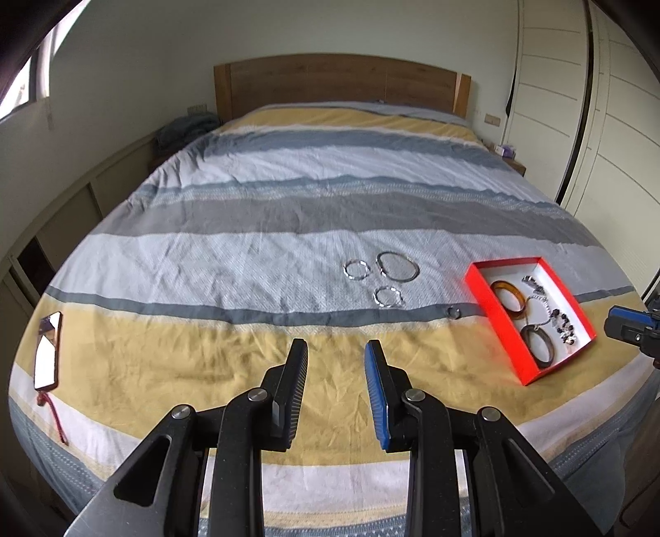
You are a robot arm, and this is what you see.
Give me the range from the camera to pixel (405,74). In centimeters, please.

128.8 cm.

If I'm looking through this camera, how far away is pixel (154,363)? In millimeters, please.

247 mm.

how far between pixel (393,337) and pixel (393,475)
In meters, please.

0.167 m.

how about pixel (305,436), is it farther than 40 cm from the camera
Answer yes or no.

No.

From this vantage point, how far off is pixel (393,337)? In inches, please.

12.0 in.

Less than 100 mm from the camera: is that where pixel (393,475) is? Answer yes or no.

No.

